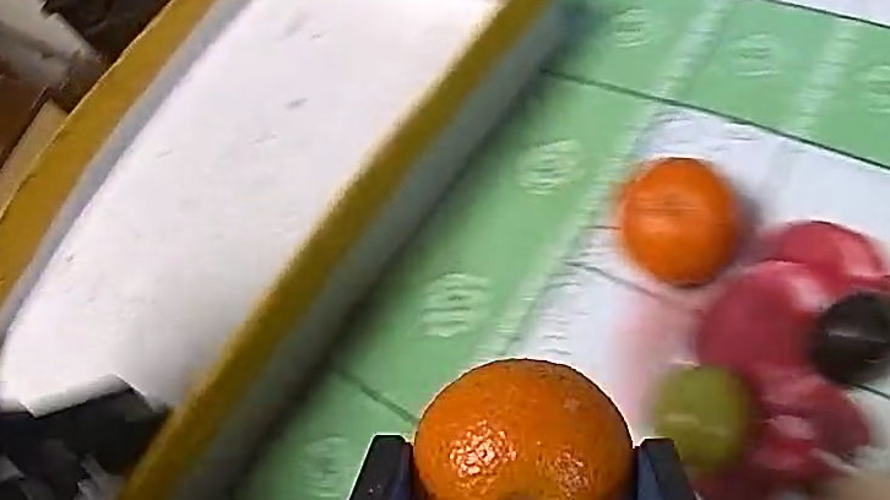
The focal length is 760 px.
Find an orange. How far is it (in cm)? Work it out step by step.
Position in the image: (521, 447)
Edges: (414, 467), (631, 467)
Size in the image = 631 - 414 = 217 px
Physical size ≈ 3.4 cm
Distance from the camera = focal length * physical size / size in the image = 760 * 3.4 / 217 = 11.9 cm
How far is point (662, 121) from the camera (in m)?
0.251
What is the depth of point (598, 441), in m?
0.111
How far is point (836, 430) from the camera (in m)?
0.183
